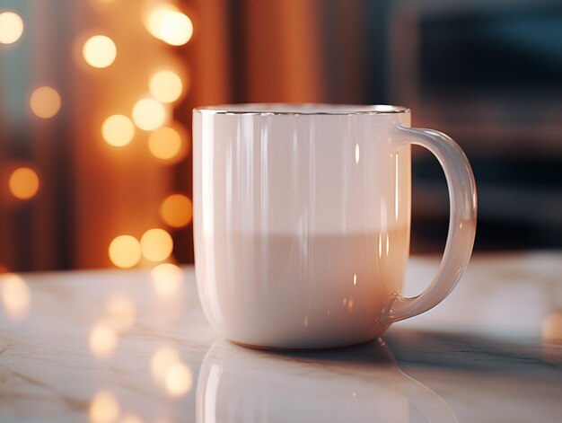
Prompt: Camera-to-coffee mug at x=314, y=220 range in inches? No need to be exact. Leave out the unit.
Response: 20

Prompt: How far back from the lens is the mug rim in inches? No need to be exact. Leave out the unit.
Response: 23

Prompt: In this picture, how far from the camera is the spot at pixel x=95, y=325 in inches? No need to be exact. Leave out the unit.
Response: 22

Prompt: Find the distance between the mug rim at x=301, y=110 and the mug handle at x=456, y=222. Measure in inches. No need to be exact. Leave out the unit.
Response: 4

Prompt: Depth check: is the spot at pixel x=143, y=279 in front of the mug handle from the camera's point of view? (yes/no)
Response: no

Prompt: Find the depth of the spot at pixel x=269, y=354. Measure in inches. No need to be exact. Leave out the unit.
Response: 20

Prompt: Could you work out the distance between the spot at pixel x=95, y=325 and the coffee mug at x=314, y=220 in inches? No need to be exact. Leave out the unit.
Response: 5

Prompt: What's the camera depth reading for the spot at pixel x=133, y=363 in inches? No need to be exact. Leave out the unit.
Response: 20

